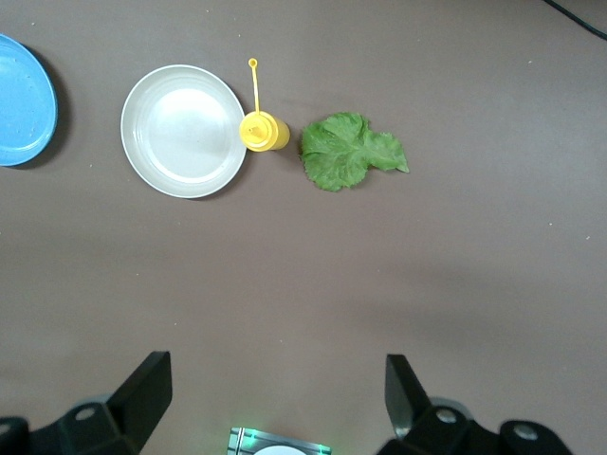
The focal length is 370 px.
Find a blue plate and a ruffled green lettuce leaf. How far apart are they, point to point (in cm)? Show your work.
Blue plate: at (20, 100), depth ≈ 57.6 cm
Ruffled green lettuce leaf: at (349, 150), depth ≈ 56.4 cm
Gap in the image plane ≈ 52.6 cm
Depth gap = 57.6 - 56.4 = 1.2 cm
Straight-line distance = sqrt(gap in the image plane^2 + depth gap^2) = sqrt(52.6^2 + 1.2^2) = 52.6 cm
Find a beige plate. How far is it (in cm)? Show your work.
Position in the image: (183, 130)
Edge pixels: (179, 64), (186, 199)
Size in the image = sqrt((186 - 179)^2 + (199 - 64)^2) = 135 px
Real size ≈ 20.1 cm
Distance = focal length * real size / size in the image = 370 * 20.1 / 135 = 55.1 cm
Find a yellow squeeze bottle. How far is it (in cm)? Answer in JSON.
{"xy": [265, 130], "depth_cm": 42.9}
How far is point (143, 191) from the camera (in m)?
0.609
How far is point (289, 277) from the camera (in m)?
0.626
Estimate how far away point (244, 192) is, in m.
0.600
